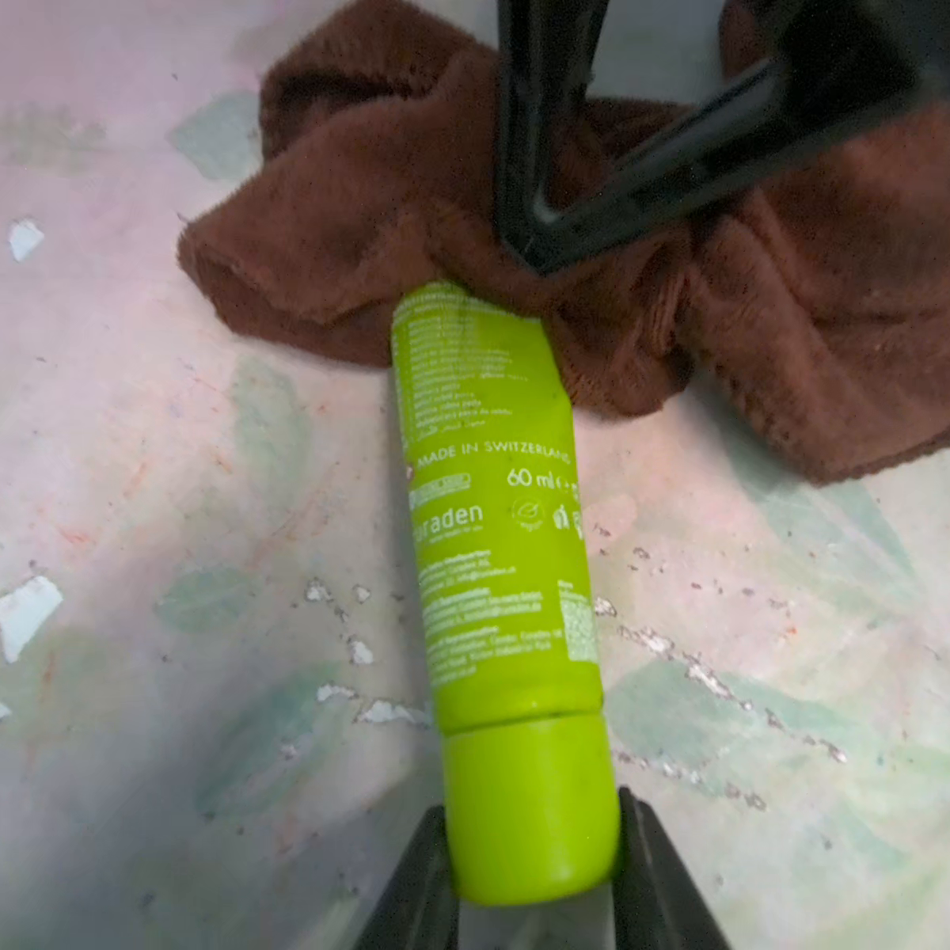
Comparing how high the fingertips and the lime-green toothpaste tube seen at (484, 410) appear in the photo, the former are lower.
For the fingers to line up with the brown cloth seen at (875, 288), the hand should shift 0.07 meters to the right.
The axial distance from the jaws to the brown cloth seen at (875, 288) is 0.06 meters.
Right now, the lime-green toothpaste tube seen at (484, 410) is 0.07 meters from the gripper tips.
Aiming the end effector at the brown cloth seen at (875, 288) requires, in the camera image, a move up.
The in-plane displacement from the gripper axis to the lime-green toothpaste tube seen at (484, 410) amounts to 0.01 meters to the left and 0.06 meters up.
